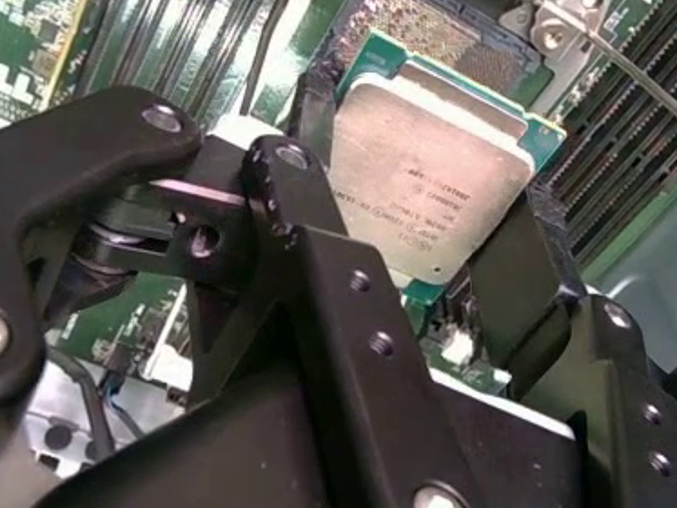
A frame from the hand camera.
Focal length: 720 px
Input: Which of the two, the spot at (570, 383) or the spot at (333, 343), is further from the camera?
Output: The spot at (570, 383).
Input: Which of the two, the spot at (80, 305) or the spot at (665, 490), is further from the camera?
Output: The spot at (80, 305).
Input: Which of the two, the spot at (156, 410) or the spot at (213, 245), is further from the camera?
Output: The spot at (156, 410).
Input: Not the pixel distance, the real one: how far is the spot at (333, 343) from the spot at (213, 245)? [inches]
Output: Roughly 1.6 inches.
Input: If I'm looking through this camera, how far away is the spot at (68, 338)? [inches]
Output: Roughly 9.9 inches.
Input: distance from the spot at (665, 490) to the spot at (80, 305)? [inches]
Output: Roughly 3.1 inches.
